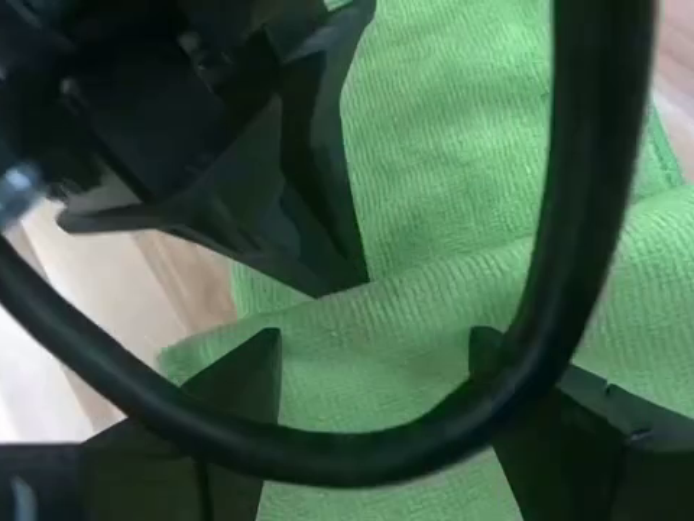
Question: Which one is farther, camera-wise: the spot at (80, 74) or the spot at (114, 307)?
Answer: the spot at (114, 307)

Question: what's the real distance the spot at (15, 350) to the spot at (443, 203)
Answer: 195 millimeters

Question: Quick one: depth of the spot at (393, 335)?
Answer: 124 millimeters

Question: Identify whichever of the spot at (15, 350) and the spot at (521, 143) lies farther from the camera.
Answer: the spot at (15, 350)

Question: Please tell me whether the spot at (443, 203) or the spot at (315, 323) is farther from the camera.
Answer: the spot at (443, 203)

Question: Measure the straight-line distance from the spot at (114, 307) to the spot at (315, 323).
Answer: 111 millimeters

Question: Between the spot at (393, 335) and the spot at (521, 143), what's the distance?
Answer: 87 millimeters

